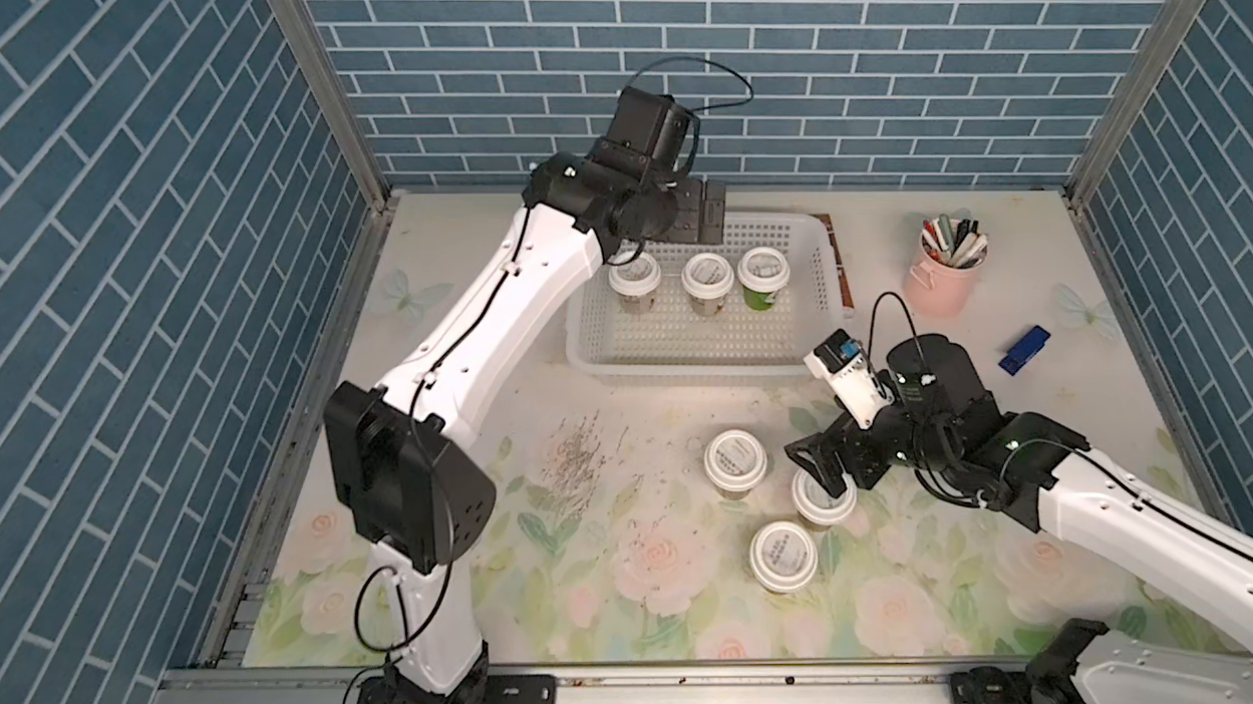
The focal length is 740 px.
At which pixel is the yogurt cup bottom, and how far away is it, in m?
(784, 555), 0.793 m
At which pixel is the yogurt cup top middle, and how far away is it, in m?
(733, 462), 0.863 m
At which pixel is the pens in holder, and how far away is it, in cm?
(957, 242), 103.9 cm
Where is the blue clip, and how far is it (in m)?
(1035, 337), 1.035 m
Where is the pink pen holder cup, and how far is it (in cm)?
(939, 285), 101.4 cm
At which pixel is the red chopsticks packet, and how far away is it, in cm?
(846, 287), 109.7 cm
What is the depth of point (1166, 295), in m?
1.05
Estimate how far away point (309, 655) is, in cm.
78.8
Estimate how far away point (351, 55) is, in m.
1.07
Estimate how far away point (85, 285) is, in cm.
67.1
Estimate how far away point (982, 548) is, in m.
0.87
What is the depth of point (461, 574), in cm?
58.7
